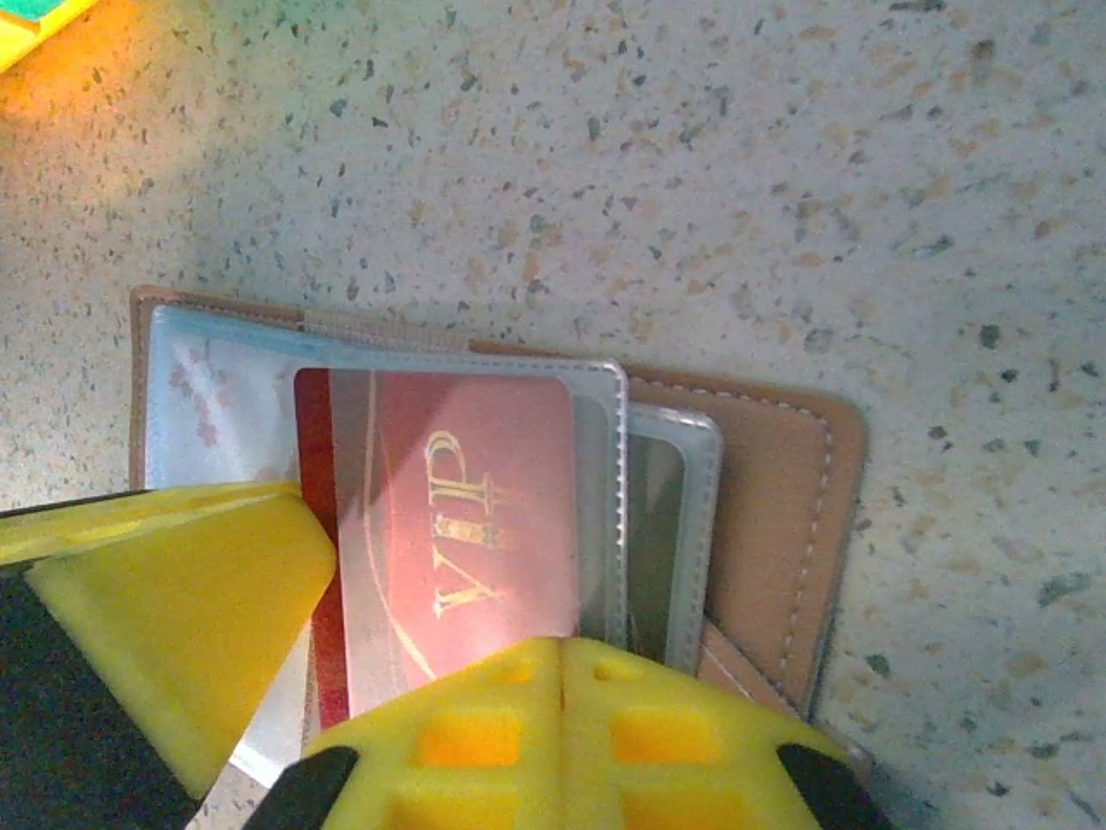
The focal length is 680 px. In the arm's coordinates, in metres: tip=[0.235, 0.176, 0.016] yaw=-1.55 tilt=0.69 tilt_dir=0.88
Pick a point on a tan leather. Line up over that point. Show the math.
Tan leather: at (771, 517)
Going straight down, the gripper lands at: (602, 649)
Error right in the image ≈ 0.025 m
Error up in the image ≈ 0.022 m
Image right, in the arm's axes = (cos(yaw), sin(yaw)) = (cos(-1.55), sin(-1.55)) = (0.021, -1.000)
Image up, in the arm's axes = (-sin(yaw), cos(yaw)) = (1.000, 0.021)
Move = error right × image right + error up × image up = 0.025 × (0.021, -1.000) + 0.022 × (1.000, 0.021) = (0.023, -0.025) m
Goal = tip + move = (0.235, 0.176) + (0.023, -0.025) = (0.258, 0.151) m
Length of the move = √(0.023² + (-0.025)²) = 0.034 m
Already lined up (within 0.02 m)? 0.034 ≥ 0.02, so no
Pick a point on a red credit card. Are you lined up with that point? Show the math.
Red credit card: at (457, 517)
Going straight down, the gripper lands at: (602, 649)
Error right in the image ≈ -0.016 m
Error up in the image ≈ 0.020 m
Image right, in the arm's axes = (cos(yaw), sin(yaw)) = (cos(-1.55), sin(-1.55)) = (0.021, -1.000)
Image up, in the arm's axes = (-sin(yaw), cos(yaw)) = (1.000, 0.021)
Move = error right × image right + error up × image up = -0.016 × (0.021, -1.000) + 0.020 × (1.000, 0.021) = (0.020, 0.016) m
Goal = tip + move = (0.235, 0.176) + (0.020, 0.016) = (0.255, 0.192) m
Length of the move = √(0.020² + 0.016²) = 0.026 m
Lined up (within 0.02 m)? 0.026 ≥ 0.02, so no
